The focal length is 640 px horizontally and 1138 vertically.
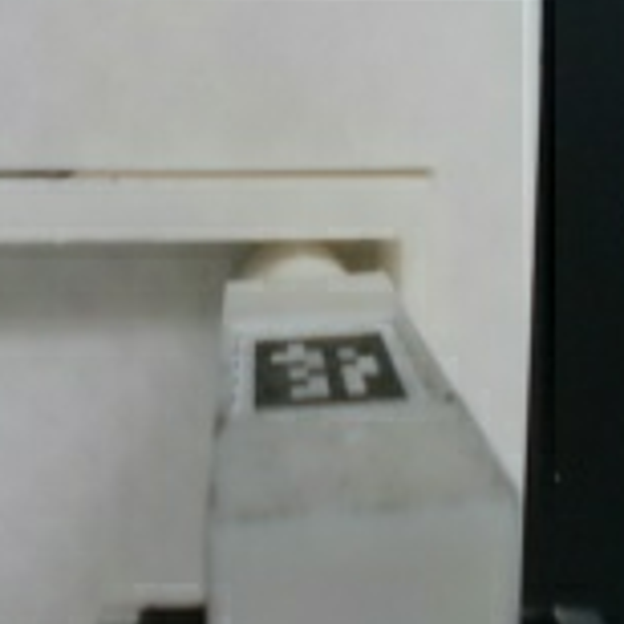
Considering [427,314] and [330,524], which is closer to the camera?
[330,524]

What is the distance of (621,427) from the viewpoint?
0.169m

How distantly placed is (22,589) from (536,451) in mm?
131

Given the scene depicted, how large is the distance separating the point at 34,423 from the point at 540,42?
13.2 centimetres

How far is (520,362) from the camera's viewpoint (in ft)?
0.442

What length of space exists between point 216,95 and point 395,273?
0.041 metres

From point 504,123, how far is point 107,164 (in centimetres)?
7.8

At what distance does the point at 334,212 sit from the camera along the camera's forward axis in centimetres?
12.7

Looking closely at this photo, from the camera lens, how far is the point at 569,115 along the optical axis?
0.520 ft

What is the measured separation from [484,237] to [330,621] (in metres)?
0.080

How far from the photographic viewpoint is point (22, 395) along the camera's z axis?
0.151m

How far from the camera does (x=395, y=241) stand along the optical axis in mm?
129

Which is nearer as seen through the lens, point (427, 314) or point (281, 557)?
point (281, 557)

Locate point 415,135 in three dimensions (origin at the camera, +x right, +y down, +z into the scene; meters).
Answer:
(0.020, -0.020, 0.127)

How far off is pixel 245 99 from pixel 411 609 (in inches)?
2.96

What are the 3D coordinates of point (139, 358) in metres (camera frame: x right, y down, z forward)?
(-0.041, 0.006, 0.153)

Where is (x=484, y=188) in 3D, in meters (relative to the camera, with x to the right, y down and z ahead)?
(0.035, -0.014, 0.129)

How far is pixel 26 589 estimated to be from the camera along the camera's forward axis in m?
0.157

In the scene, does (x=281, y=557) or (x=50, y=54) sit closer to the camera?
(x=281, y=557)

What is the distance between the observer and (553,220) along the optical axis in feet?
0.527

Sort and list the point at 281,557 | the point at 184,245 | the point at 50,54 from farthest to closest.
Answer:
the point at 184,245
the point at 50,54
the point at 281,557

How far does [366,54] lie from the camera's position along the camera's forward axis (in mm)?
124

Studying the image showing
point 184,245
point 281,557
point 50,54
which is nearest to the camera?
point 281,557
